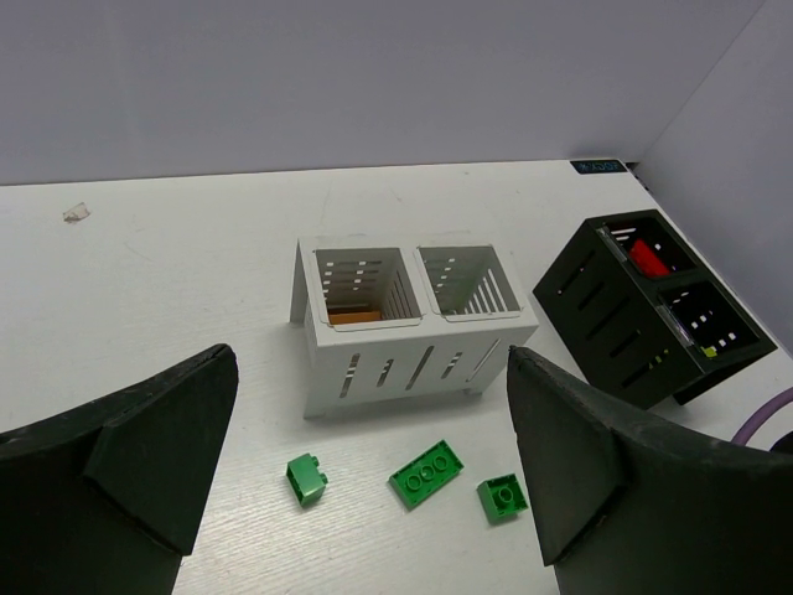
Q: If a printed copy of the photo were rotated by 180 degrees twice, where would the taller black slotted box at [613, 329] be, right or left?
A: right
B: left
A: A: right
Q: Which direction, right or left, would a camera pan that heads toward the taller black slotted box at [613, 329]?
A: left
B: right
A: B: right
